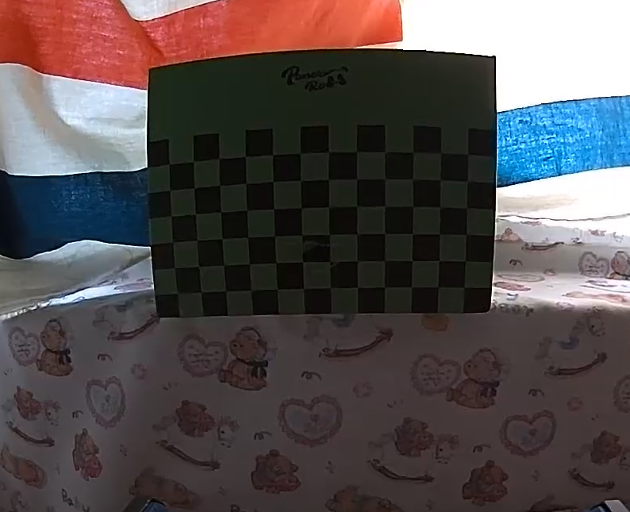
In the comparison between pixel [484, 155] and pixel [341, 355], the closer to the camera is pixel [484, 155].
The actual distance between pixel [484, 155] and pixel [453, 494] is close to 20 cm.
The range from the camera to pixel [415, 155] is 23 cm.
